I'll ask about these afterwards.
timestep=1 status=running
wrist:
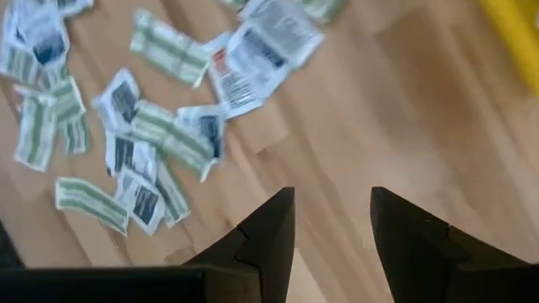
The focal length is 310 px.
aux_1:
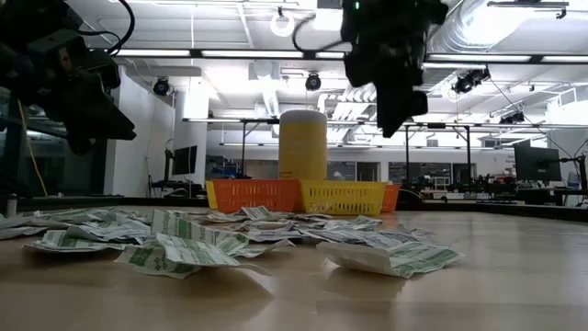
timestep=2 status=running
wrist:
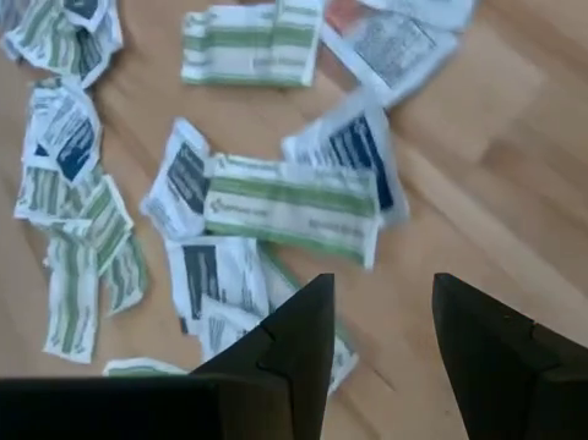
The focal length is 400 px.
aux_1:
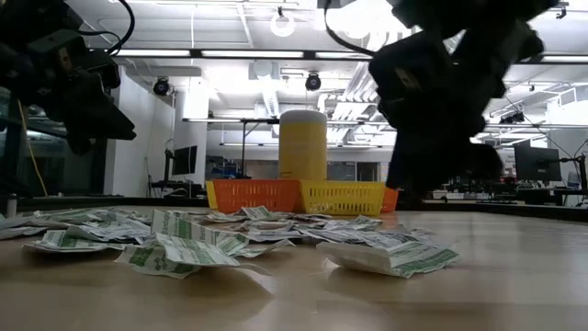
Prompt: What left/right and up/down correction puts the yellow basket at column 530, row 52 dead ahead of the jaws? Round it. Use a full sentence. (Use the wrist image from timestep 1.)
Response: Lining up the fingers on the yellow basket at column 530, row 52 means moving them 4 inches to the right and 2 inches up.

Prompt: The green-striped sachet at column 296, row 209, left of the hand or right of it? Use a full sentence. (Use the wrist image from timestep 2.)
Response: Relative to the gripper, the green-striped sachet at column 296, row 209 is on the left.

